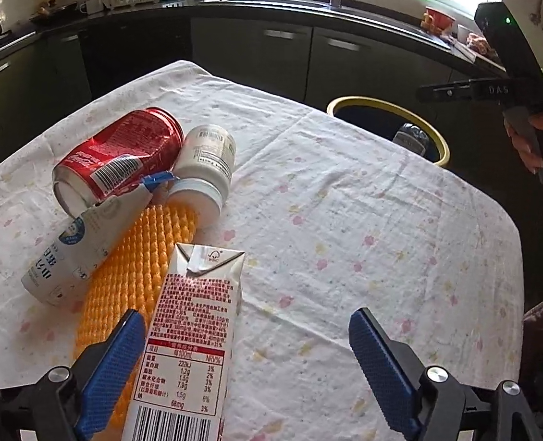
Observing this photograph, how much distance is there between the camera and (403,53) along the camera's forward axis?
2.167 feet

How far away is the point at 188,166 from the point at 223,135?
0.054 metres

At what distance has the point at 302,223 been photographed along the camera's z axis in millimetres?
234

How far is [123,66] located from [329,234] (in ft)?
3.847

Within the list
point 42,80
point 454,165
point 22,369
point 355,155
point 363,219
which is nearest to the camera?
point 22,369

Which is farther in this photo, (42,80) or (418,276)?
(42,80)

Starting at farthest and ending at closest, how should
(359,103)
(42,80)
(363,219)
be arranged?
1. (42,80)
2. (359,103)
3. (363,219)

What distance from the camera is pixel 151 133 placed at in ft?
0.714

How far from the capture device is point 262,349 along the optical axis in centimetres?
16.2

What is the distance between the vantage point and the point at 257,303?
0.183 metres

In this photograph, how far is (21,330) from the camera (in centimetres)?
14.1

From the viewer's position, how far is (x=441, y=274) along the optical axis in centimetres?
21.3

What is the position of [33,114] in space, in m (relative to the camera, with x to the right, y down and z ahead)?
(-1.150, -0.555, 1.043)

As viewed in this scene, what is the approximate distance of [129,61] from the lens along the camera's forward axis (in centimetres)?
95.1

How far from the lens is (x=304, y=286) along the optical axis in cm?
19.5

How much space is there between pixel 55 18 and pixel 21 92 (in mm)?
496

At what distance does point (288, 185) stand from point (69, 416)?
238mm

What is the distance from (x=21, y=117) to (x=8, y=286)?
139.1cm

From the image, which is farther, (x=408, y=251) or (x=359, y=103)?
(x=359, y=103)

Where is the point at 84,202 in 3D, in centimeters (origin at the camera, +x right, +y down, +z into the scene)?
(-12.5, -1.4, 17.0)

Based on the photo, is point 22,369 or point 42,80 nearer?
point 22,369

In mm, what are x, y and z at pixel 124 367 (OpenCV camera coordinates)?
(-50, 51, 84)

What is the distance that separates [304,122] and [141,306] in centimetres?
29.2
